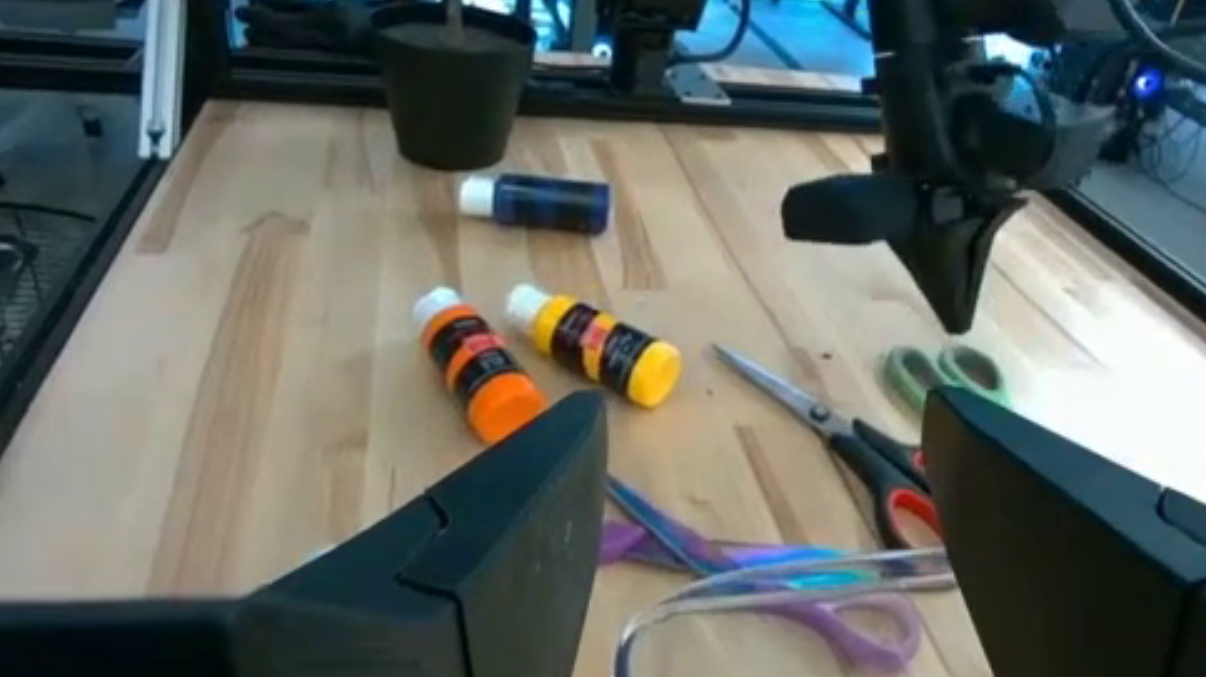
Question: 0.01 m of clearance, enough for the yellow paint bottle seen at (607,350)? Write 1 for yes and 0 for no.
Answer: 0

Question: How far is the purple scissors seen at (657,540) from where the picture was taken? Tell me briefly.
Answer: Somewhere near 0.349 m.

